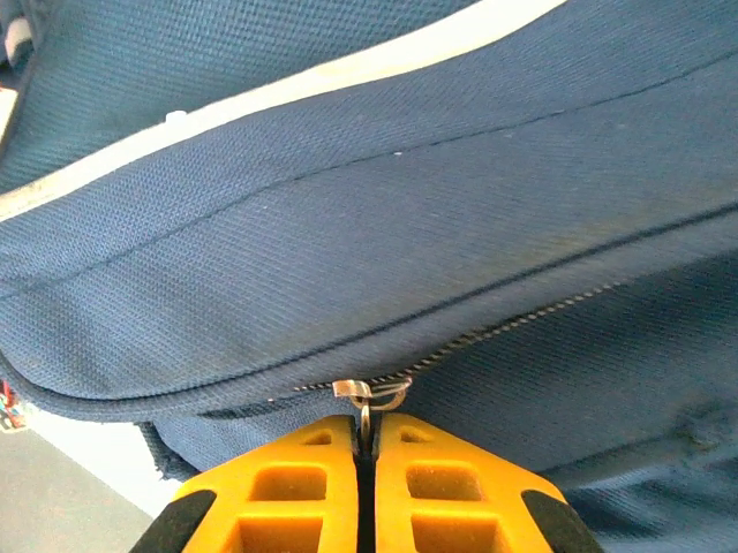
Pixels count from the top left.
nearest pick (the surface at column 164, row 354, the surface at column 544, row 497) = the surface at column 544, row 497
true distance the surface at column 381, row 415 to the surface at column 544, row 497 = 3.5 centimeters
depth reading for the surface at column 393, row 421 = 8.6 centimeters
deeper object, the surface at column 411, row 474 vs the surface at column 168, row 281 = the surface at column 168, row 281
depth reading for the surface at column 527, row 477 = 6.6 centimeters
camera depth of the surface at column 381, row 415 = 8.8 centimeters
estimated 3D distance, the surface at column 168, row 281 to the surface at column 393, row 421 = 5.3 centimeters
